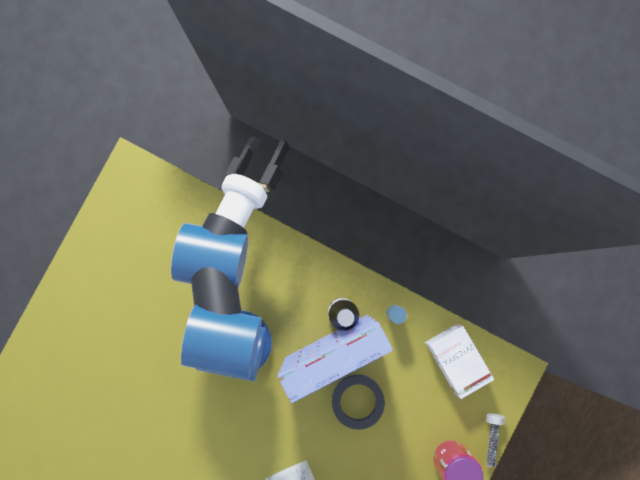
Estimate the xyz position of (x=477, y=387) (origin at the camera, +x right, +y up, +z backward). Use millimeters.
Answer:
(321, -301, -1380)

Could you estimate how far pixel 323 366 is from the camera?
1.168m

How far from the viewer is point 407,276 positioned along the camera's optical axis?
7.582 feet

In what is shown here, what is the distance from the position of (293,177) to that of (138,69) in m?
0.658

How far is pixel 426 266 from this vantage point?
2313 mm

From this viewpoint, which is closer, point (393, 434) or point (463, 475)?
point (463, 475)

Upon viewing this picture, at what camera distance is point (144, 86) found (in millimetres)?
2349

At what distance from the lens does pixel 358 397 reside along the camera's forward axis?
144.1cm

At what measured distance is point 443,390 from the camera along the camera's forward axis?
1.442 meters

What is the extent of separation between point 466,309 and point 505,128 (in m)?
1.296

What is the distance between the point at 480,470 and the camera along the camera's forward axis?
1.297 metres

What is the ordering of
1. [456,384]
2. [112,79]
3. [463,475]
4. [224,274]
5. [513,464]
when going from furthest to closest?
[112,79] → [513,464] → [456,384] → [463,475] → [224,274]

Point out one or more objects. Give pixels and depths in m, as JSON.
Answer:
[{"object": "box", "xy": [459, 361], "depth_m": 1.383}]

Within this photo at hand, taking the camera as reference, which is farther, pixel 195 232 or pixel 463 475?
pixel 463 475

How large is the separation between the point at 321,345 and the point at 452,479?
358mm

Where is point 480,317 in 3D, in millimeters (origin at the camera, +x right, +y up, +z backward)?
(546, -264, -2303)

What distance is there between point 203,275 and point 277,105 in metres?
0.770

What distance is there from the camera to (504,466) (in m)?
2.201
